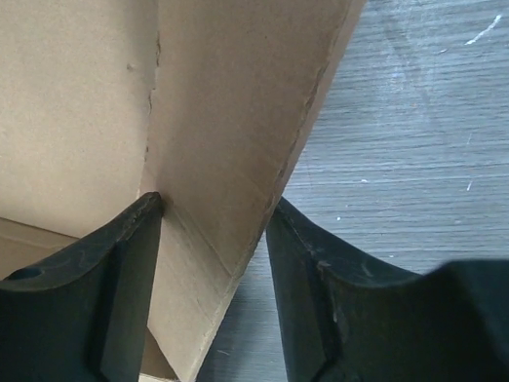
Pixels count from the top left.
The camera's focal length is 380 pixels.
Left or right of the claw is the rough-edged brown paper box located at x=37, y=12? left
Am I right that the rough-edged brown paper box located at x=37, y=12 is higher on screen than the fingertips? yes
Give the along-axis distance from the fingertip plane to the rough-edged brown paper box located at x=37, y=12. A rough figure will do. 5 centimetres
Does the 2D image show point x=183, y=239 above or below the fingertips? below
